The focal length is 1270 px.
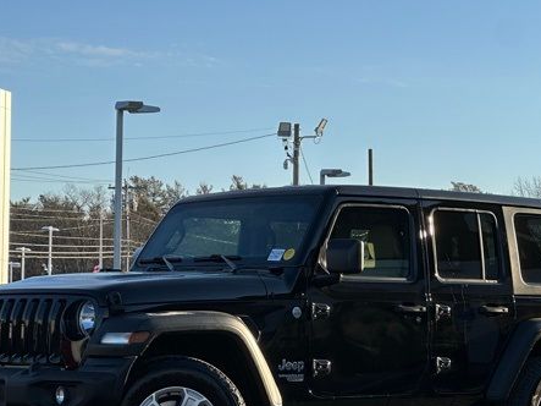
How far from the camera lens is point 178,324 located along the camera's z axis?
23.9ft

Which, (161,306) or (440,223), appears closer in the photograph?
(161,306)

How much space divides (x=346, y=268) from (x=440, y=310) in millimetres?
1045

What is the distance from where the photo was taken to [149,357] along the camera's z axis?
7.36m

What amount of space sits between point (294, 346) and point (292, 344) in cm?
2

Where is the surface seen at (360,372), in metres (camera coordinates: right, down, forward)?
(0.58, 1.09, 8.16)

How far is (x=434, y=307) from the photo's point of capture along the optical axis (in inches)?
340

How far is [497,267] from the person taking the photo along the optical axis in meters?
9.24

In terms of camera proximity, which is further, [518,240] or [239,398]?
[518,240]

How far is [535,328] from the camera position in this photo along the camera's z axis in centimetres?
910

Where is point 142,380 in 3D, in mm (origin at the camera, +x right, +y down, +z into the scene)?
(-724, 1003, 7155)

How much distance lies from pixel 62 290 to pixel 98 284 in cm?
21

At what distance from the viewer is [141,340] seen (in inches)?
282

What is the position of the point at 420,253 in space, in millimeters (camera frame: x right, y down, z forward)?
(1036, 350, 8764)

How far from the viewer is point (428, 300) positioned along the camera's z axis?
8.62m

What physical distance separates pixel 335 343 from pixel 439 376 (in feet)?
3.08

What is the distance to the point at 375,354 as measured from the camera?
8.26 m

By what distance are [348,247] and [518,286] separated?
188 centimetres

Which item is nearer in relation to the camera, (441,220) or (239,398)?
(239,398)

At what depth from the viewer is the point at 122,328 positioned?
23.5ft

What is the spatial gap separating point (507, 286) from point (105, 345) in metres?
3.34
